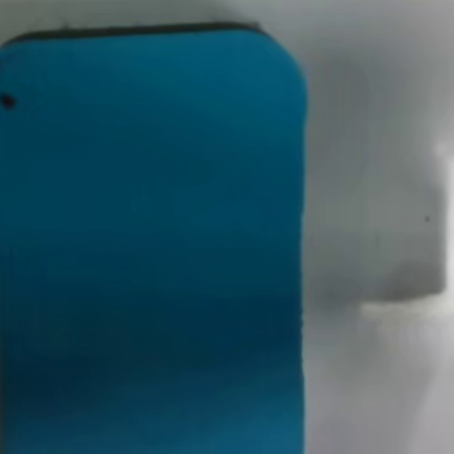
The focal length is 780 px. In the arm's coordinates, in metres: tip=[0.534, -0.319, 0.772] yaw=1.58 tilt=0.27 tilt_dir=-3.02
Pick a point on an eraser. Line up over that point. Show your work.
Eraser: at (138, 244)
Spot straight below the gripper: (157, 318)
Error right in the image ≈ -0.003 m
Error up in the image ≈ 0.013 m
Image right, in the arm's axes = (cos(yaw), sin(yaw)) = (cos(1.58), sin(1.58)) = (-0.009, 1.000)
Image up, in the arm's axes = (-sin(yaw), cos(yaw)) = (-1.000, -0.009)
Move = error right × image right + error up × image up = -0.003 × (-0.009, 1.000) + 0.013 × (-1.000, -0.009) = (-0.013, -0.003) m
Goal = tip + move = (0.534, -0.319) + (-0.013, -0.003) = (0.521, -0.322) m
Distance to move = √((-0.013)² + (-0.003)²) = 0.013 m
Lined up before moving (within 0.02 m)? 0.013 < 0.02, so yes
